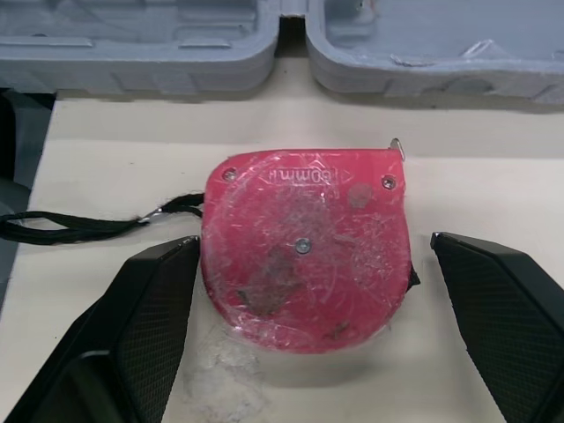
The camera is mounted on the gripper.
I'd like the distance from the camera to the surface at (33,79). Report lengths in millimeters. Answer: 109 millimetres
does the camera sit more than 68 millimetres from the surface at (286,364)
(yes/no) Answer: Yes
Which is at less depth: the surface at (278,175) or the surface at (152,18)? Answer: The surface at (278,175)
